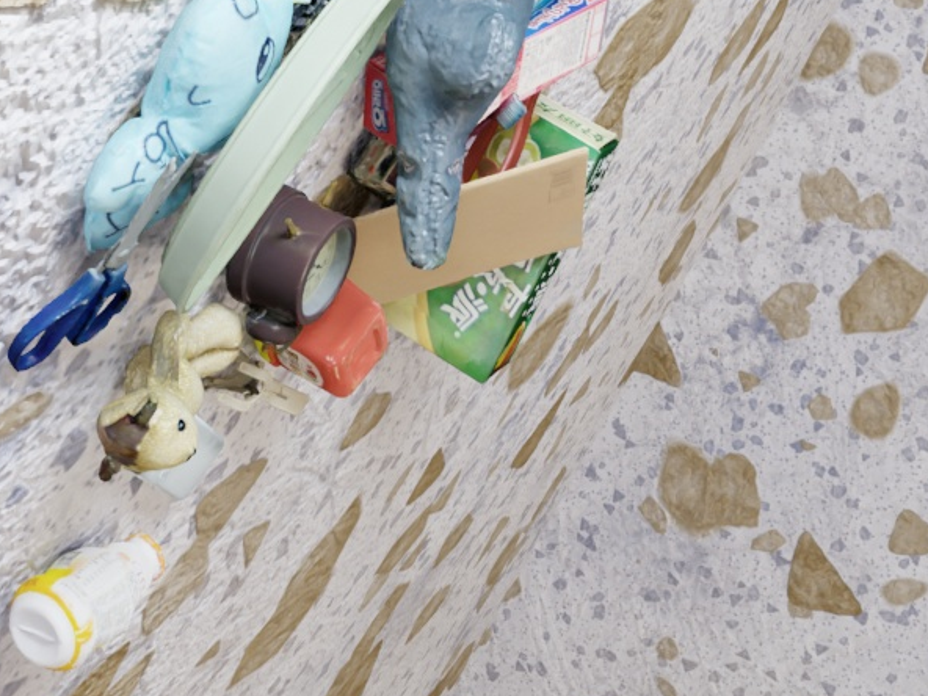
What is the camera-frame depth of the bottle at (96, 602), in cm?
93.5
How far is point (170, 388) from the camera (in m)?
0.843
